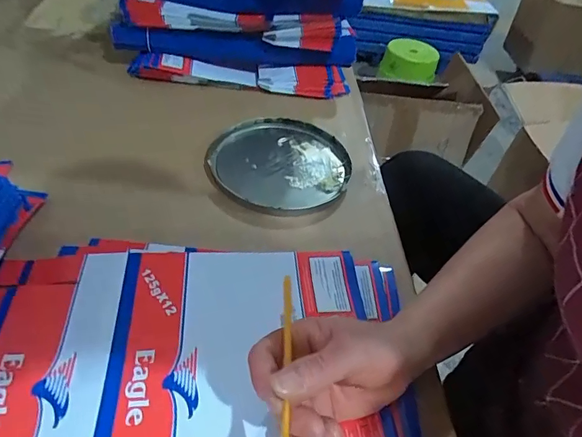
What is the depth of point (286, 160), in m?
0.503
